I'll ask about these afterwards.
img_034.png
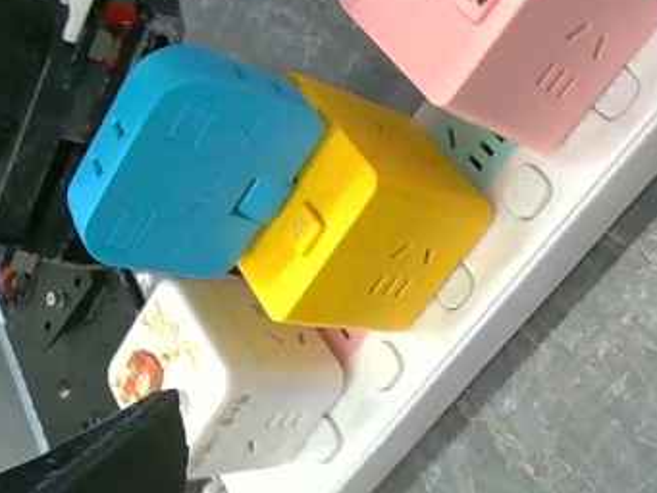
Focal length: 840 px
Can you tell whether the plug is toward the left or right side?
left

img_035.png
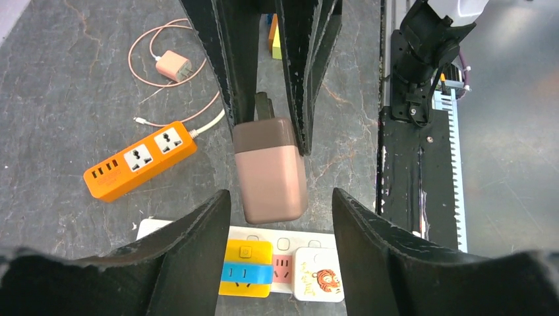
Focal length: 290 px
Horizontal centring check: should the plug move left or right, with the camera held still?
right

